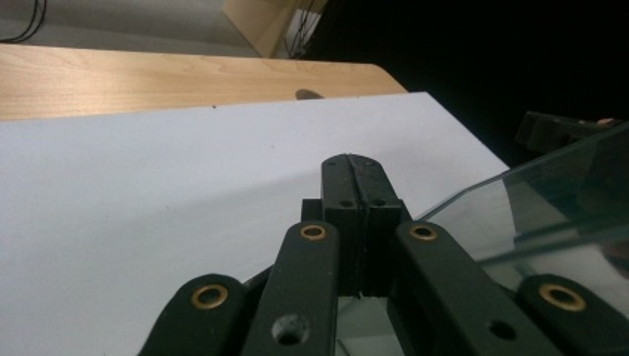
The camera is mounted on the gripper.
Pixel (x=37, y=28) has a depth from the camera of 1.192 m.
The range from the camera to pixel (x=248, y=30) is 1.827 m.
When pixel (x=54, y=159) and pixel (x=471, y=117) are compared by distance to the camera, the closer is pixel (x=54, y=159).
Measured from the camera, pixel (x=413, y=282) is 0.063 m away.
From pixel (x=413, y=282) to pixel (x=471, y=117) it is 1.040 m.
